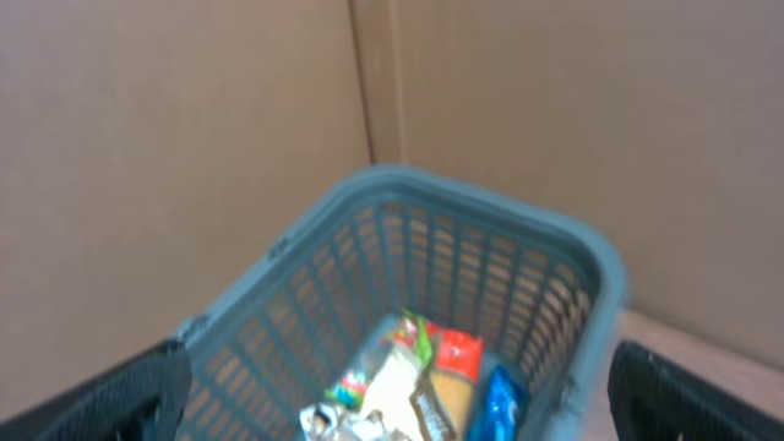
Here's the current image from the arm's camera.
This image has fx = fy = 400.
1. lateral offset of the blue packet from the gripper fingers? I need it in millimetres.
Right: 131mm
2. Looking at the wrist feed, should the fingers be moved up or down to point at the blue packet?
Down
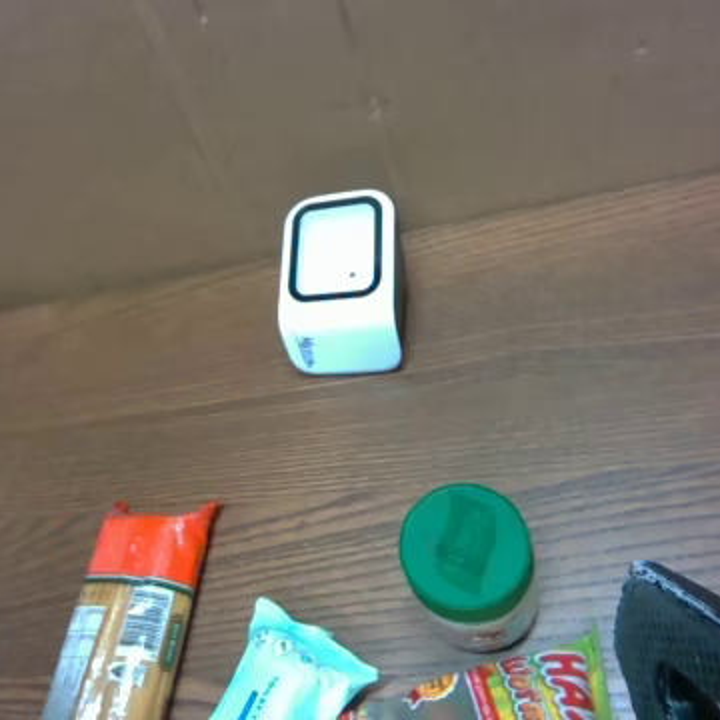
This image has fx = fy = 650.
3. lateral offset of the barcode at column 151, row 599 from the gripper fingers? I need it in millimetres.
Left: 97mm
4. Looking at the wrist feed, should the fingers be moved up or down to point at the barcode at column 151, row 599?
Down
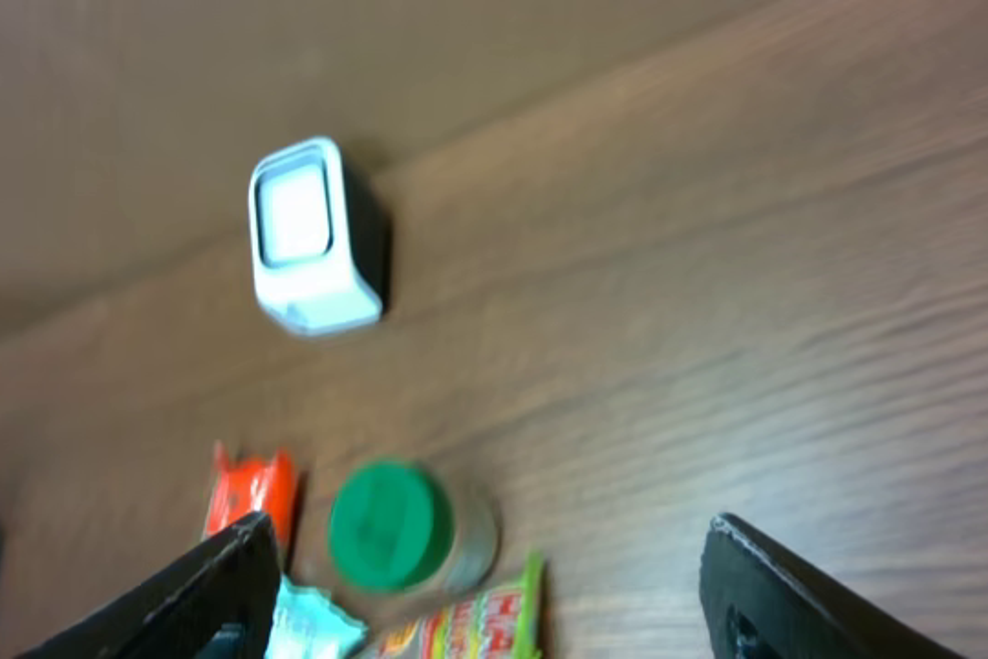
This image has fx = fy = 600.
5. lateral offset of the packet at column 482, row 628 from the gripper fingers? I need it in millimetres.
Left: 3mm
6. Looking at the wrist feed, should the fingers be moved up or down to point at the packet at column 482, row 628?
Down
